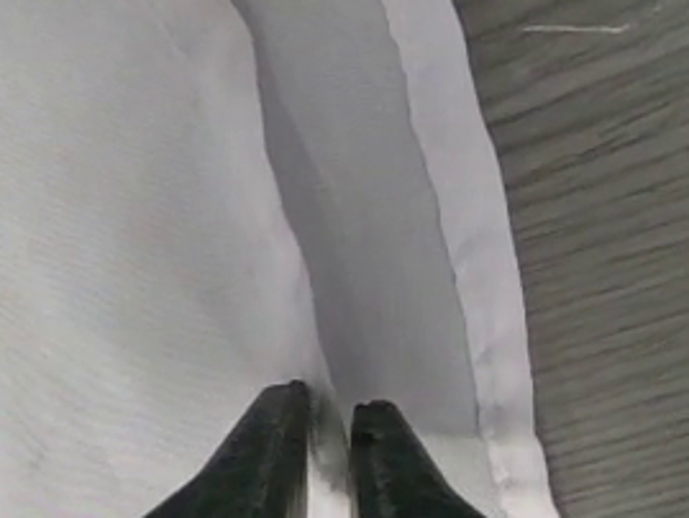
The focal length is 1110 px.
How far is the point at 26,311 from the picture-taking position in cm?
14.9

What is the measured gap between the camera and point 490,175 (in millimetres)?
136

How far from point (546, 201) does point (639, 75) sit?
0.02 metres

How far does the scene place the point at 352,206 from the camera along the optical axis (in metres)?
0.14

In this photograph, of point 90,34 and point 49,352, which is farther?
point 49,352

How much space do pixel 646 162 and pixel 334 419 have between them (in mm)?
55

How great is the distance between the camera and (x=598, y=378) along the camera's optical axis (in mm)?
150

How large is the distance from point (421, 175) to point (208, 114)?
2.7cm

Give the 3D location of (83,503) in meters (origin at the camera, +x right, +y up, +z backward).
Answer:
(-0.039, -0.037, -0.164)

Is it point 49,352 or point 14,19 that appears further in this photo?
point 49,352

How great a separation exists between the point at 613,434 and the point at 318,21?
0.07 meters

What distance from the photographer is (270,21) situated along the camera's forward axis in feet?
0.42

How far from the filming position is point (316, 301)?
146 mm

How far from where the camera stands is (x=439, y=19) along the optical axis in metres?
0.13

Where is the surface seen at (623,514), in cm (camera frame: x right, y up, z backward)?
(4.1, -3.8, -16.2)

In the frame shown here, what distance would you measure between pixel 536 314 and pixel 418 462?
39 mm

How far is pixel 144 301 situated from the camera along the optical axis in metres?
0.15

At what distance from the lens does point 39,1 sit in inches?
5.09

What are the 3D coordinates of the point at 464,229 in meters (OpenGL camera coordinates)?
(0.015, 0.004, -0.140)

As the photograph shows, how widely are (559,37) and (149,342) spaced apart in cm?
6.7
